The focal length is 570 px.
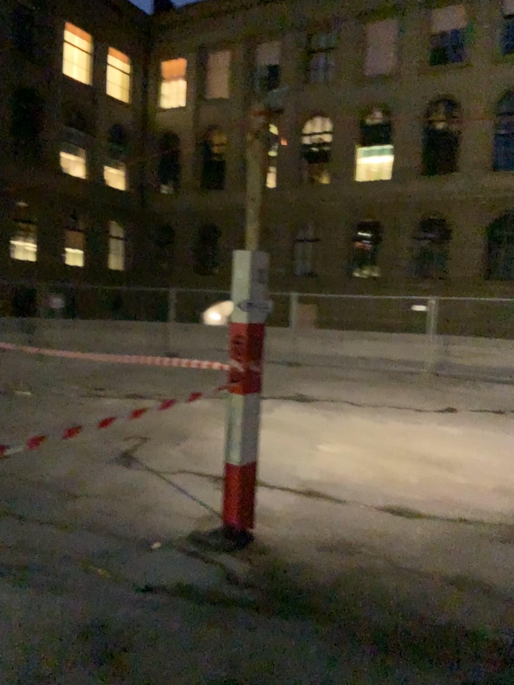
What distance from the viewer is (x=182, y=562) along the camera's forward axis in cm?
355

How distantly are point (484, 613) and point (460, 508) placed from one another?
4.87 ft

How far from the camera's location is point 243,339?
400 centimetres

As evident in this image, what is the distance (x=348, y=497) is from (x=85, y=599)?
2.40 meters

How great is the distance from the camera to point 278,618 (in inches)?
118

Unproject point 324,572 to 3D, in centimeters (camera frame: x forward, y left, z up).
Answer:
(360, -43, -149)

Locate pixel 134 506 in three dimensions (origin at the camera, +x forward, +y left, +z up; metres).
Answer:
(4.54, 0.97, -1.35)

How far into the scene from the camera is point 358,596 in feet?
10.6

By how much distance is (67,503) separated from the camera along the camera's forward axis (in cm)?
456

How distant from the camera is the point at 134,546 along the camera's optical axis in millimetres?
3766

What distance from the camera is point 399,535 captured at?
417 centimetres

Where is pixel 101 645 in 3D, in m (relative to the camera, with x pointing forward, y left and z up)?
(2.69, 0.72, -1.45)

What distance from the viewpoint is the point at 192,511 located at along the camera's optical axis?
451 cm

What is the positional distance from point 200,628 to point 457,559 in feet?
6.16

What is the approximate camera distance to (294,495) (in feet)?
15.8
